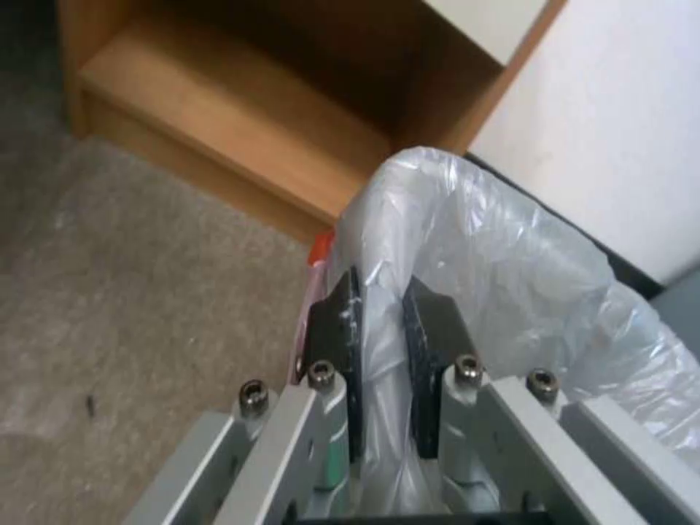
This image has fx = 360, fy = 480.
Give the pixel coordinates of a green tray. This image doesn't seem to have a green tray in it.
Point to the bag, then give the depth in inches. (x=390, y=233), 5.9 inches
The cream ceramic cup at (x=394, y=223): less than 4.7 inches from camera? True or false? I can't find the cream ceramic cup in this picture.
